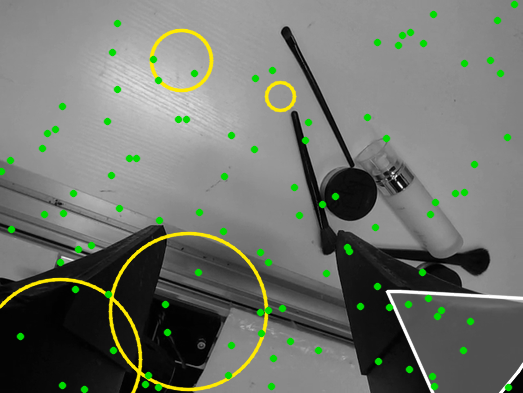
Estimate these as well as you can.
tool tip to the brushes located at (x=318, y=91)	27 cm
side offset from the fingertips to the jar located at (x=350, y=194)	right: 11 cm
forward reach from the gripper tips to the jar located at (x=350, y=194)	16 cm
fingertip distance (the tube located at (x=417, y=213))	30 cm
